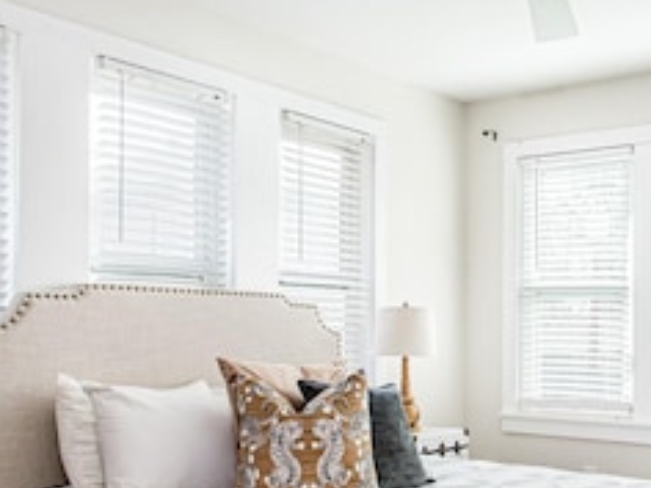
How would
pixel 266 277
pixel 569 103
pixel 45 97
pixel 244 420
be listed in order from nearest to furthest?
pixel 244 420 < pixel 45 97 < pixel 266 277 < pixel 569 103

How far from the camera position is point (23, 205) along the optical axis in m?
3.52

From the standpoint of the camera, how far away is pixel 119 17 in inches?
153

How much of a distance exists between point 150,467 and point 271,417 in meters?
0.45

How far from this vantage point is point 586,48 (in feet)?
14.3

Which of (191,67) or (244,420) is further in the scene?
(191,67)

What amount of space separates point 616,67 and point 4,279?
3152mm

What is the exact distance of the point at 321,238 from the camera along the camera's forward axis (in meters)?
4.63

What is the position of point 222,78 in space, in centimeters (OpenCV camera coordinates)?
(-43, -73, 421)

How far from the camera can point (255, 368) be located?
333 centimetres

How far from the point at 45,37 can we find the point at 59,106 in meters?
0.25

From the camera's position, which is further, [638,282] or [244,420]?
[638,282]

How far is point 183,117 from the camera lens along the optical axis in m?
4.10

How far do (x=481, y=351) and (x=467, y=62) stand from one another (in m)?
1.75

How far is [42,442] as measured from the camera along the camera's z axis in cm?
331

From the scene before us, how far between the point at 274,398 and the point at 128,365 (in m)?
0.86

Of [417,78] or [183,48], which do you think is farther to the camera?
[417,78]

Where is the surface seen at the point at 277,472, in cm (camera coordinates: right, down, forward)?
(-14, 74, 282)

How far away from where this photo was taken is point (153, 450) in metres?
3.04

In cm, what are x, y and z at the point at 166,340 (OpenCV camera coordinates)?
(-62, 41, 372)

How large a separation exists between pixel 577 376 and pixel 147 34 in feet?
9.39

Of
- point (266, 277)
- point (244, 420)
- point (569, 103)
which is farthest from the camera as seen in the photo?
point (569, 103)

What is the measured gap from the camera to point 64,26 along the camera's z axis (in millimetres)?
3706
